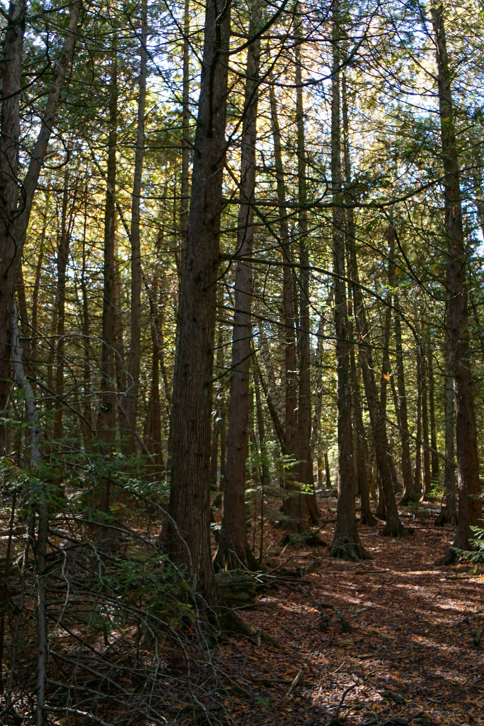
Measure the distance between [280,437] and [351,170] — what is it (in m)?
6.80

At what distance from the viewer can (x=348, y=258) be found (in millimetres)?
13371

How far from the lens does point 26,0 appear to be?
23.8 feet

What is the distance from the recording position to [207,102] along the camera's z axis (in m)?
5.92

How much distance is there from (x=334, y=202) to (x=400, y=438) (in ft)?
66.8

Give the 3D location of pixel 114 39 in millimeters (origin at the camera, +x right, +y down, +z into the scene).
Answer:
(-1712, -4440, 8205)

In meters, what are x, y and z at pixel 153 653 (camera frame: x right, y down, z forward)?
(-0.73, 2.47, 5.43)

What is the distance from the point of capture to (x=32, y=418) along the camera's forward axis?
4.54 meters

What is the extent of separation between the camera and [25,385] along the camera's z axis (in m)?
4.97

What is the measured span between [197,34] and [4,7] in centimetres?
267

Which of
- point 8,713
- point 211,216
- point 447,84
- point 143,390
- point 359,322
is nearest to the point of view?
point 8,713

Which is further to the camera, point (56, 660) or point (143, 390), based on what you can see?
point (143, 390)

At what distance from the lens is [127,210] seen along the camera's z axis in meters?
13.1

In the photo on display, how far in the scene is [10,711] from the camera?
4.55 m

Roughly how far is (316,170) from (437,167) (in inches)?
158

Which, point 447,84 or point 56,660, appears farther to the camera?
point 447,84

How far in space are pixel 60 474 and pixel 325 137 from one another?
553 inches

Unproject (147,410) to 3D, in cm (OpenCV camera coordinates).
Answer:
(-288, 144, 1947)

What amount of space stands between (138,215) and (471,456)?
8175mm

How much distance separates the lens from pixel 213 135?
591 cm

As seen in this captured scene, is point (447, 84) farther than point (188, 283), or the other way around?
point (447, 84)

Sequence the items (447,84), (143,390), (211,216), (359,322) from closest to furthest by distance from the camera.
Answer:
(211,216) → (447,84) → (359,322) → (143,390)

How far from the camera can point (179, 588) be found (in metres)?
4.93
